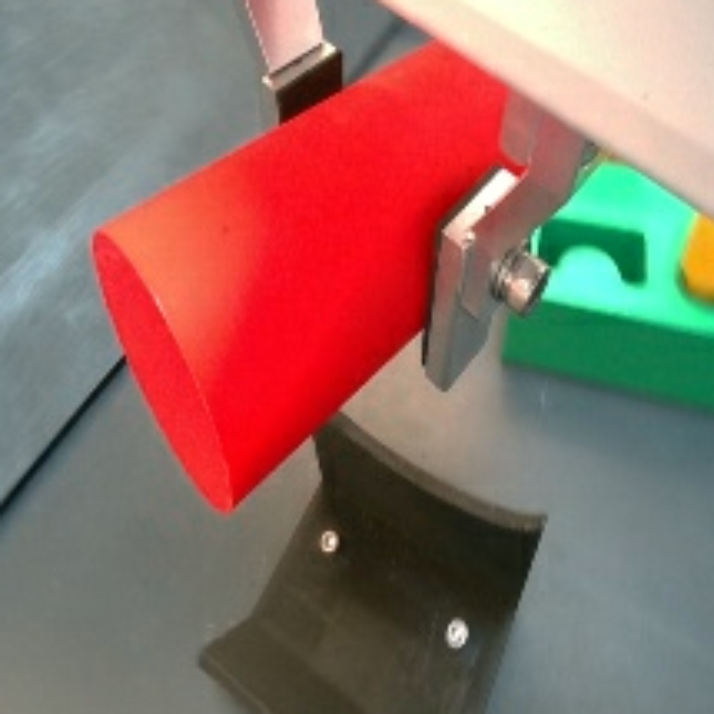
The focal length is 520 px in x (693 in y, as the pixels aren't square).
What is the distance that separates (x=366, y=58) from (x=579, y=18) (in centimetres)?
51.5

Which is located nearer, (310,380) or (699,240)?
(310,380)

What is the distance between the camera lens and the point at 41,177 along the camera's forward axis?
0.36 m

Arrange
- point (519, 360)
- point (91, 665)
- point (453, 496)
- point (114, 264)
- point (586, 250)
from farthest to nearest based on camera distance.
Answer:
point (519, 360)
point (586, 250)
point (91, 665)
point (453, 496)
point (114, 264)

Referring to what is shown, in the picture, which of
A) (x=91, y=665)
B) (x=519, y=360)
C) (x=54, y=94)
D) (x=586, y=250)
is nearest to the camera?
(x=91, y=665)

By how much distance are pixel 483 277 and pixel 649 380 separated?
0.801 ft

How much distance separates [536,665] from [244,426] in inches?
8.36

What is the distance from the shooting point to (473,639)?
0.25 meters

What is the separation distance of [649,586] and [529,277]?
8.47 inches

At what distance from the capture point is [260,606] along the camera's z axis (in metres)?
0.27

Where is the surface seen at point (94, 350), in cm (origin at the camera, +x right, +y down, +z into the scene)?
(-18.2, -0.3, 35.7)

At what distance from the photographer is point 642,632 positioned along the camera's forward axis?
0.26 metres

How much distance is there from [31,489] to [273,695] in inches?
8.06

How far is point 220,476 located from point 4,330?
0.30 meters

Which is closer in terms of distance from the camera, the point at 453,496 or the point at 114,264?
the point at 114,264

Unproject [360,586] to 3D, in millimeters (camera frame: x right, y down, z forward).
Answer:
(2, 91, 272)

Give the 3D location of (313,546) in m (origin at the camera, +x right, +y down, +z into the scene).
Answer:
(-0.024, 0.079, 0.285)

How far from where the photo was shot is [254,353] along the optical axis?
0.10 metres

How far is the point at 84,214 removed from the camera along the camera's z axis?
0.37m

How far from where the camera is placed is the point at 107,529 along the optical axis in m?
0.31

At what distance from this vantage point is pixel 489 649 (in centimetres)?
25.1

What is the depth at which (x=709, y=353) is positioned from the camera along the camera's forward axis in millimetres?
287

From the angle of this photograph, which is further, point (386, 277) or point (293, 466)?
point (293, 466)
